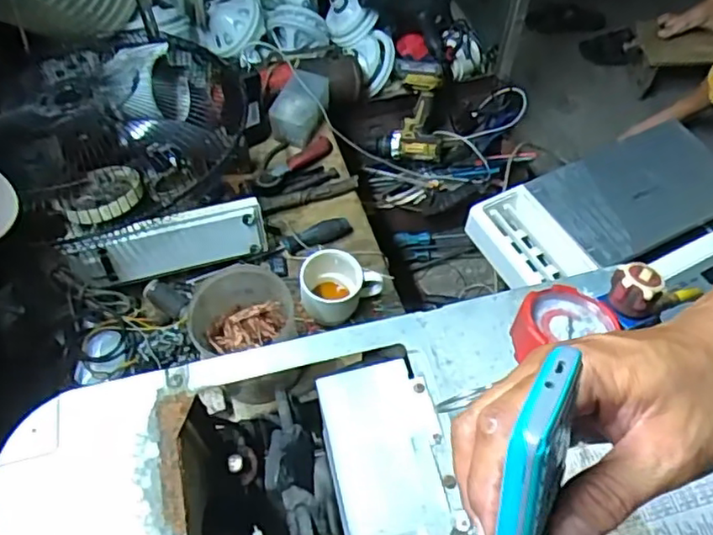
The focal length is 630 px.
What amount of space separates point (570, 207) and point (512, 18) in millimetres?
589

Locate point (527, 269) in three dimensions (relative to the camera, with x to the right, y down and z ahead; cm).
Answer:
(29.8, 0.4, 108.1)

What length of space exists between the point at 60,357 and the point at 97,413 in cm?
49.1

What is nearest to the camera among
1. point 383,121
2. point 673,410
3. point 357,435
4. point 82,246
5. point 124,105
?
point 673,410

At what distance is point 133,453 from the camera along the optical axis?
45.3cm

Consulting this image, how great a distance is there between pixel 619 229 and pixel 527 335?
2.271 feet

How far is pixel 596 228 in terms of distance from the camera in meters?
1.034

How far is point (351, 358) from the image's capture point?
49.4 cm

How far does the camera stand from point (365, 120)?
1.461 meters

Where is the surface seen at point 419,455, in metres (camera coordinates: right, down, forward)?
(0.045, 0.135, 0.450)

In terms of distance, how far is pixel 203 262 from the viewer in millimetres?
1000

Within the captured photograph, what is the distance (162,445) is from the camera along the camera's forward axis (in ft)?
1.491

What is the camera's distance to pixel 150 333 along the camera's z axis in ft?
3.024

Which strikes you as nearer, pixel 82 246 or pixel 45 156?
pixel 82 246

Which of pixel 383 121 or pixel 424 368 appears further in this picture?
pixel 383 121

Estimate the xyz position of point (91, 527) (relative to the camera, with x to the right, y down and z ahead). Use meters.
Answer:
(-0.178, 0.174, 0.427)

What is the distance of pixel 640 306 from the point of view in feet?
1.447

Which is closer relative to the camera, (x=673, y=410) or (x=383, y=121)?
(x=673, y=410)

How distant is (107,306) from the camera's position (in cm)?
93.3

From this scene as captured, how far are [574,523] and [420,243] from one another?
1.236 m

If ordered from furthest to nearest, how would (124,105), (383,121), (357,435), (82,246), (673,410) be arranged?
1. (383,121)
2. (124,105)
3. (82,246)
4. (357,435)
5. (673,410)

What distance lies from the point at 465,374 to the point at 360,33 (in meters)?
1.180

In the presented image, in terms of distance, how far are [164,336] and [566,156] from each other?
1110mm
